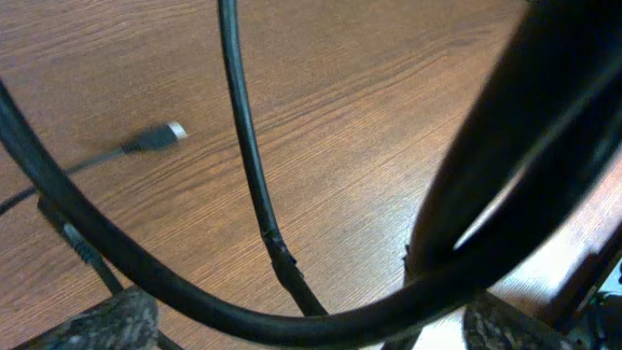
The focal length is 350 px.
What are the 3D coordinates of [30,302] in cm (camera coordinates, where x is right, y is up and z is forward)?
(-20.4, -9.3, 25.5)

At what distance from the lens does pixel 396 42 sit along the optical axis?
17.26 inches

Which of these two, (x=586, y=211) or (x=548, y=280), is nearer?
(x=548, y=280)

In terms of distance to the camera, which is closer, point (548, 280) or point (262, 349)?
point (262, 349)

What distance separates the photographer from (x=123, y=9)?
1.141 feet

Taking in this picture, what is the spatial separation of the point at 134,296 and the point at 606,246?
0.55 m

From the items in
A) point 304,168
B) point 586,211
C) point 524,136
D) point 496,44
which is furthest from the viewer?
point 496,44

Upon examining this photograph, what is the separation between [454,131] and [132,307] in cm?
41.1

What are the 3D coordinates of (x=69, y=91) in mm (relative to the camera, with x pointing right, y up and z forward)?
(-211, 73, 309)

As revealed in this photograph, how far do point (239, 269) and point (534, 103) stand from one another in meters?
0.27

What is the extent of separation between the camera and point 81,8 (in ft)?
1.10

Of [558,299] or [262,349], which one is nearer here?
[262,349]

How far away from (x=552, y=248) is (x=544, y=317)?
0.08 metres

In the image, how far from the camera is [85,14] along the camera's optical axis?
33.5 centimetres

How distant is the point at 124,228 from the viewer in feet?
0.94

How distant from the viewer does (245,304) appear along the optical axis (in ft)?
0.97

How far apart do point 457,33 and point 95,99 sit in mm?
443

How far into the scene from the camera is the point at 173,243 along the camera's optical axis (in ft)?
0.96

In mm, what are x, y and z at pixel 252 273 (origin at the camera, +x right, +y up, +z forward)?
(-50, -86, 305)

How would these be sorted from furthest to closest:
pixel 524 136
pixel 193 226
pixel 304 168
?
pixel 304 168 > pixel 193 226 > pixel 524 136

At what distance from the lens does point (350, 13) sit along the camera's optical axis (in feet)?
1.42

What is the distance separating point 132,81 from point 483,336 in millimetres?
344

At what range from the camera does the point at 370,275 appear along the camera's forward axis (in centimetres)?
33.5
